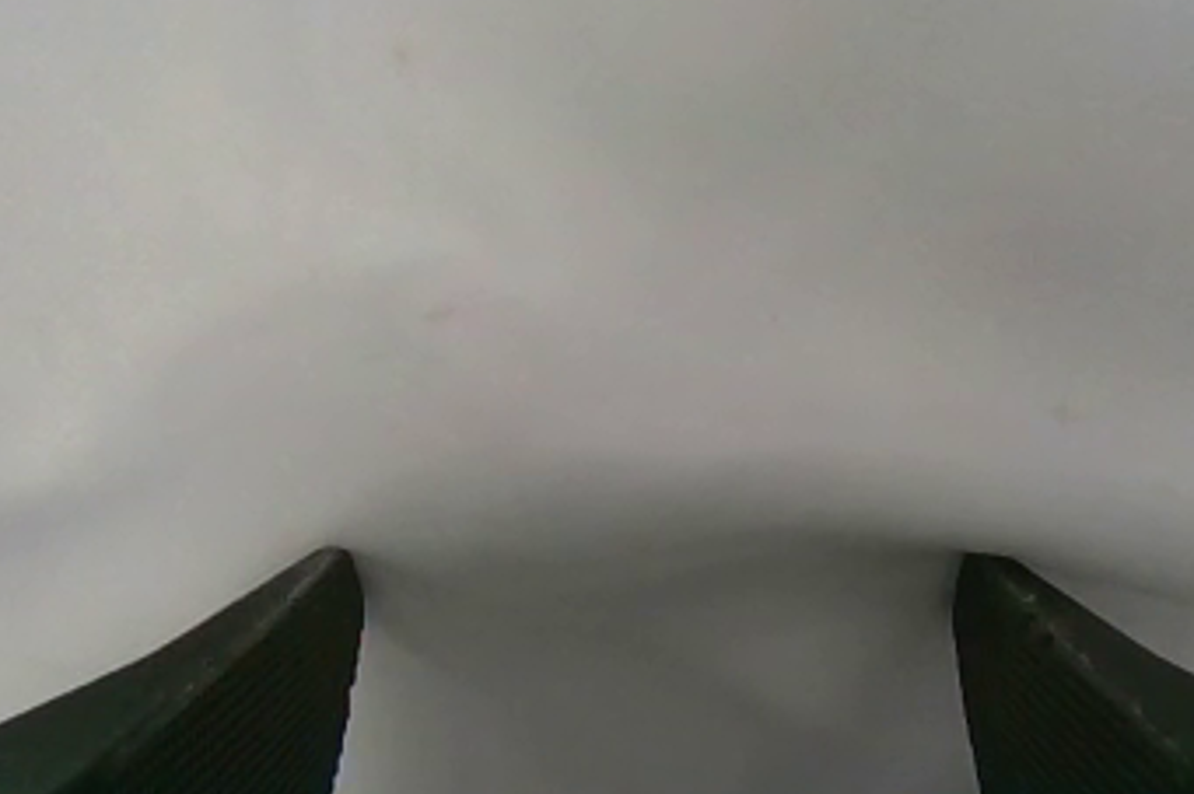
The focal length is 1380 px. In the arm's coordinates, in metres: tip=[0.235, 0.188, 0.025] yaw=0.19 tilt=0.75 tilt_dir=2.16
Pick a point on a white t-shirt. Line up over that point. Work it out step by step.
White t-shirt: at (653, 96)
Where the gripper would land: (666, 573)
Error right in the image ≈ -0.005 m
Error up in the image ≈ 0.052 m
Image right, in the arm's axes = (cos(yaw), sin(yaw)) = (cos(0.19), sin(0.19)) = (0.982, 0.189)
Image up, in the arm's axes = (-sin(yaw), cos(yaw)) = (-0.189, 0.982)
Move = error right × image right + error up × image up = -0.005 × (0.982, 0.189) + 0.052 × (-0.189, 0.982) = (-0.015, 0.050) m
Goal = tip + move = (0.235, 0.188) + (-0.015, 0.050) = (0.220, 0.238) m
Distance to move = √((-0.015)² + 0.050²) = 0.052 m
Lined up to begin with (within 0.02 m)? 0.052 ≥ 0.02, so no
